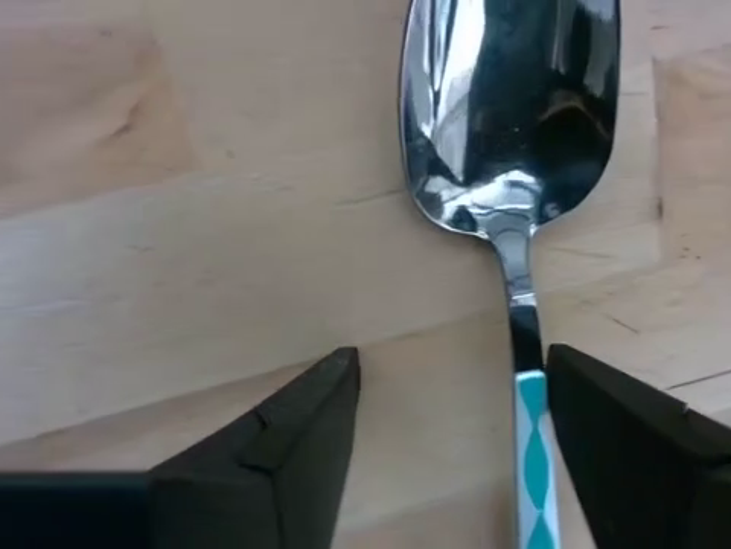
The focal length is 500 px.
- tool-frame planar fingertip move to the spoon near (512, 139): 0 in right, 2 in up
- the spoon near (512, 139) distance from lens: 4 in
